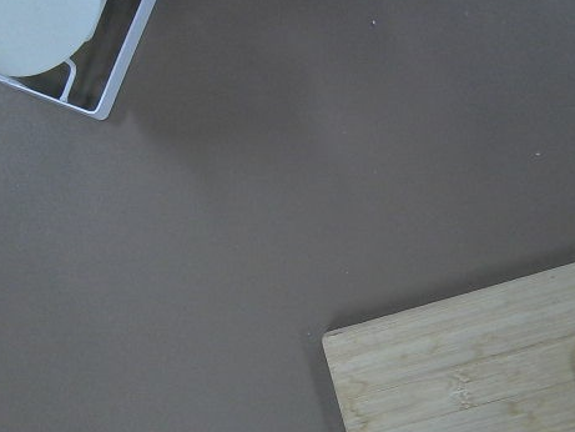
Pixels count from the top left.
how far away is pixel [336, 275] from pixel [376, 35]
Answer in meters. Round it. 0.16
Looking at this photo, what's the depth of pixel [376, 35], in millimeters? 377
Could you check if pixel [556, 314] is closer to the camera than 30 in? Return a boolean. true
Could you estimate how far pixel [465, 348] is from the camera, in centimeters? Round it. 33
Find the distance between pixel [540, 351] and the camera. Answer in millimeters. 321
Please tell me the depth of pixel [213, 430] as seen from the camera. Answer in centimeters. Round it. 36
